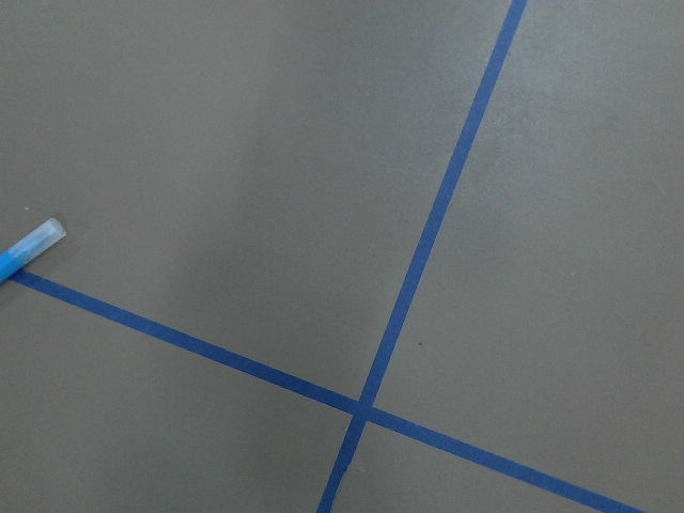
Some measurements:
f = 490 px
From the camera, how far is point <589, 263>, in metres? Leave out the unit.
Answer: 0.339
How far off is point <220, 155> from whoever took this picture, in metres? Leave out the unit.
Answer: 0.352
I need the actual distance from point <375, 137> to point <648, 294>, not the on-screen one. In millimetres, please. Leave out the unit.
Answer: 216
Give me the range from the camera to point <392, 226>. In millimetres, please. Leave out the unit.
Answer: 345
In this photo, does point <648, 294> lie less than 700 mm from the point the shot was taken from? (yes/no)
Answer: yes
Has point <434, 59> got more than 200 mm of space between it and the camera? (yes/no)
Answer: yes
